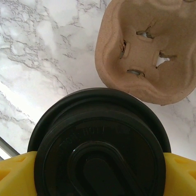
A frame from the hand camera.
Sideways and up-down adjustment to point the claw at the coffee cup at column 99, row 157?
0 mm to the left and 13 mm up
how much distance between gripper fingers and the carrier at column 152, row 49
a) 152 mm b) 262 mm
a) 152 mm
